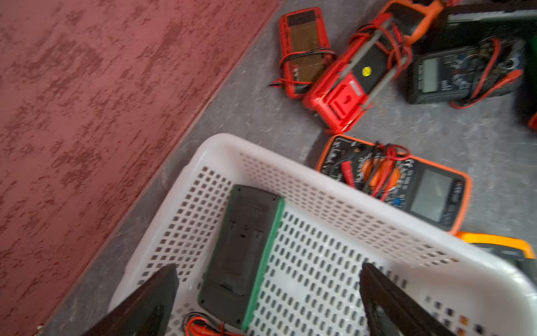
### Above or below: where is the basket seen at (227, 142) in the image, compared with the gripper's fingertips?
above

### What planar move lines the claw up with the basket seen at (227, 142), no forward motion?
left 5.2 centimeters and up 0.2 centimeters

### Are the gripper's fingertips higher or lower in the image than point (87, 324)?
higher

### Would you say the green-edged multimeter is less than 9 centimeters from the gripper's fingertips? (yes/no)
no

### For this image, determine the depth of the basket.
24.8 centimeters

